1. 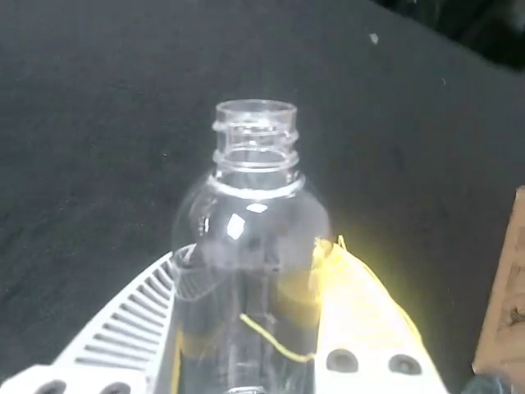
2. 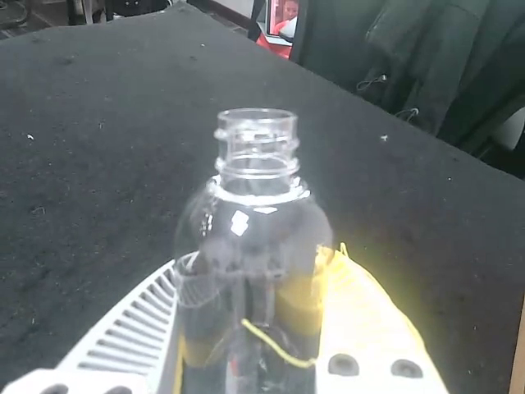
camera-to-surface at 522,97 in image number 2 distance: 61.1 centimetres
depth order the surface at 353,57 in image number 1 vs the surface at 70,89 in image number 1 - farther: the surface at 353,57 in image number 1
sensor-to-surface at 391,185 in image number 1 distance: 27.5 centimetres
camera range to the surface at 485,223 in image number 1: 26.8 centimetres
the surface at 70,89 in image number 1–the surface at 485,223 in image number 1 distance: 31.9 centimetres
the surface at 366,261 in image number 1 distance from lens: 24.1 centimetres
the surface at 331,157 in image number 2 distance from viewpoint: 35.4 centimetres
